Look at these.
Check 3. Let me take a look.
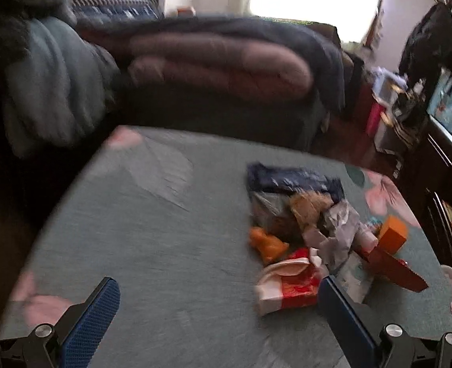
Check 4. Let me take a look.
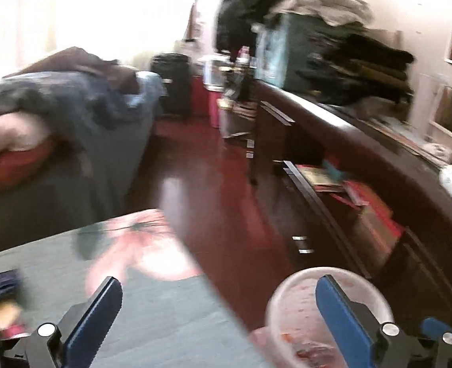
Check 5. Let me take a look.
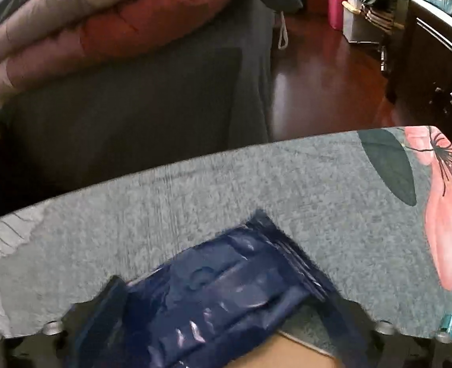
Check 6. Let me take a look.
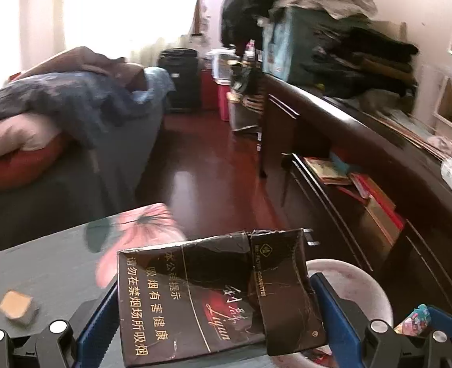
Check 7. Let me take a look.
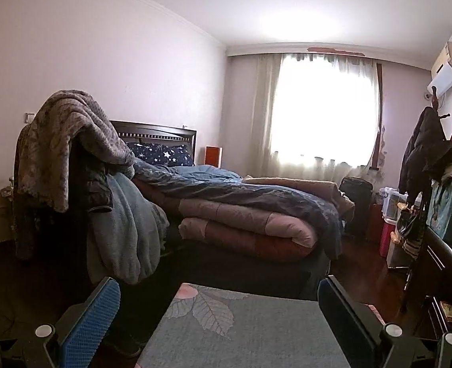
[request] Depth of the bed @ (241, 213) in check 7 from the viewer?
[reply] 0.902 metres from the camera.
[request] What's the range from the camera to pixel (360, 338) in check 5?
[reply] It's roughly 0.062 metres from the lens.
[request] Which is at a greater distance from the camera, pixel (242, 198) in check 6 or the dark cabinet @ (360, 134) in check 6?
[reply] Pixel (242, 198) in check 6 is further away.
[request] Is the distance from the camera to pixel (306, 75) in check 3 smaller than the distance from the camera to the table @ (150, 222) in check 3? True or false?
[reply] false
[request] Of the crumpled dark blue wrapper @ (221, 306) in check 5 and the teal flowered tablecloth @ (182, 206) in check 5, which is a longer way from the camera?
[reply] The teal flowered tablecloth, it's more distant.
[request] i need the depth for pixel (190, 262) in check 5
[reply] I'd estimate 0.104 metres.
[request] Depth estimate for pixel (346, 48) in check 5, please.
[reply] 1.484 metres from the camera.
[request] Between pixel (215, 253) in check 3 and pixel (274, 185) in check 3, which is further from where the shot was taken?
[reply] Probably pixel (274, 185) in check 3.
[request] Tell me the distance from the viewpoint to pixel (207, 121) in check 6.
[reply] That's 2.463 metres.
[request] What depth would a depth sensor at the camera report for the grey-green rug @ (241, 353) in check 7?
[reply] Roughly 0.390 metres from the viewpoint.
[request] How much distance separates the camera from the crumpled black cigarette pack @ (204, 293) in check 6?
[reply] About 0.090 metres from the camera.
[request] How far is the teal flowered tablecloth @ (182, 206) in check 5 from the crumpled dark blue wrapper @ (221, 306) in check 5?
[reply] Around 0.075 metres.
